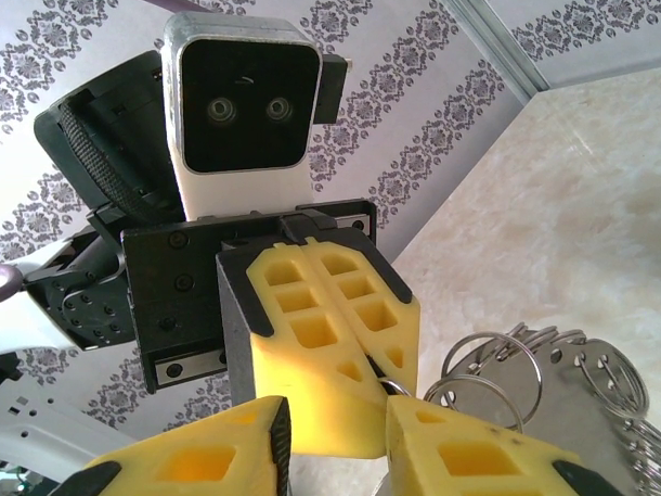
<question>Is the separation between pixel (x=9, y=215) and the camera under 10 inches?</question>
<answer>no</answer>
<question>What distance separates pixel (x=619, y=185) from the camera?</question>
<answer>around 17.5 inches</answer>
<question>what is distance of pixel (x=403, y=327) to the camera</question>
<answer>around 4.6 inches</answer>
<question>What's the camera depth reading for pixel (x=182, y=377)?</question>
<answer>around 6.4 inches</answer>
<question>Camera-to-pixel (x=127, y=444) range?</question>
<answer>around 17.3 inches</answer>
